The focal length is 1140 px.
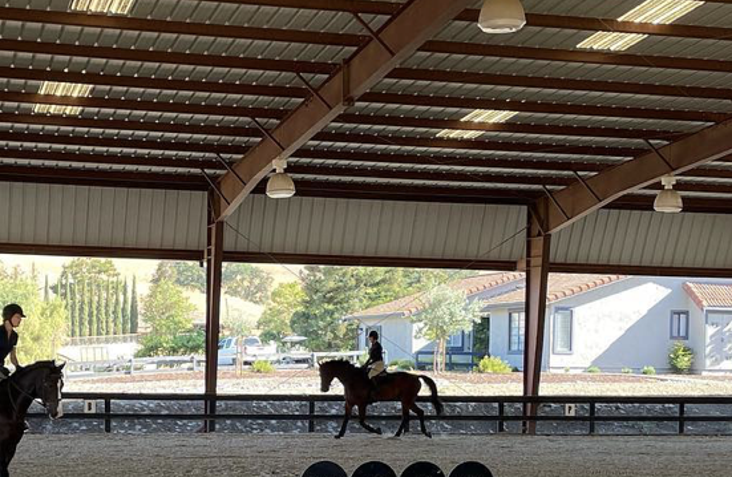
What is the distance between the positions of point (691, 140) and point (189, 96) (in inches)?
286

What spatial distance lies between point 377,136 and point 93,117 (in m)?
4.11

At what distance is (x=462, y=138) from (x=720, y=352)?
2145cm

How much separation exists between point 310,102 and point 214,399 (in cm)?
574

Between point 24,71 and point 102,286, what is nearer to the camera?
point 24,71

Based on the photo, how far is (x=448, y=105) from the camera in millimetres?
15321

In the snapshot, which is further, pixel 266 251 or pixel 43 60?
pixel 266 251

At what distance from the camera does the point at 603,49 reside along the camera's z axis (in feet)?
44.3

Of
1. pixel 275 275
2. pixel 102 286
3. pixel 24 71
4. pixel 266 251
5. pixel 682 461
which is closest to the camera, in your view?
pixel 24 71

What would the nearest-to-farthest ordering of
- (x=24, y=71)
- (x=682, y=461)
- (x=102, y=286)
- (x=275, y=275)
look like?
(x=24, y=71) → (x=682, y=461) → (x=102, y=286) → (x=275, y=275)

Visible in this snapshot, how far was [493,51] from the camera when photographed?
13.2 meters

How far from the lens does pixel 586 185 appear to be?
1898 centimetres

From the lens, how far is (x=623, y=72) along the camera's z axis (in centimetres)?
1465

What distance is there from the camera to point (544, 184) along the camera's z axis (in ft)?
64.3

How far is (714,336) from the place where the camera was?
35.6 m

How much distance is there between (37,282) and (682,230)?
2706 cm

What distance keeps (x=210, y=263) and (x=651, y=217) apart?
8.15 m

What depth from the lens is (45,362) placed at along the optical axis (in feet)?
29.1

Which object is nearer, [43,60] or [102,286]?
[43,60]

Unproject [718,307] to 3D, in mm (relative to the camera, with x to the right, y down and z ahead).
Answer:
(10198, 2061, 34745)

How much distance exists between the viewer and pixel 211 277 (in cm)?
1828

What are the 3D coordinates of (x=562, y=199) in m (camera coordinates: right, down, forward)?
(3.24, -0.63, 19.63)

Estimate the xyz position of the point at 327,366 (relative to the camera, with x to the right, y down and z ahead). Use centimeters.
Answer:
(-54, 178, 1593)
